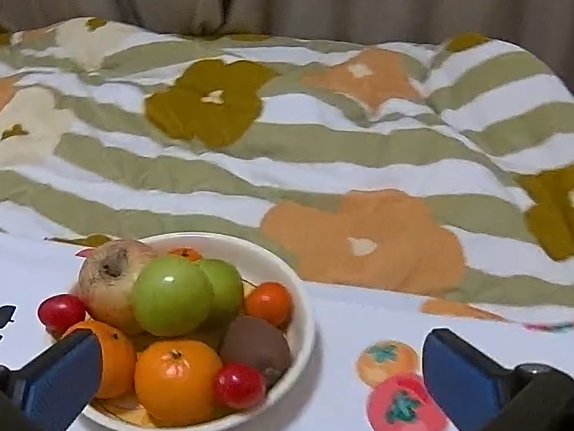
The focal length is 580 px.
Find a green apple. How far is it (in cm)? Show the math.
Pixel: (173, 295)
Opposite edges: (152, 259), (189, 332)
Span in pixels = √((189 − 152)² + (332 − 259)²) = 82 px
Actual span ≈ 5.4 cm
Depth = focal length × actual span ÷ span in pixels = 580 × 5.4 ÷ 82 = 38.2 cm
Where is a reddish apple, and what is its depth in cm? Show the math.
Pixel: (238, 385)
Opposite edges: (214, 387), (265, 387)
Span in pixels = 265 − 214 = 51 px
Actual span ≈ 3.2 cm
Depth = focal length × actual span ÷ span in pixels = 580 × 3.2 ÷ 51 = 36.4 cm
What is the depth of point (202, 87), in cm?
113.7
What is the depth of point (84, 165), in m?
0.979
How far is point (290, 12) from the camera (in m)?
1.395
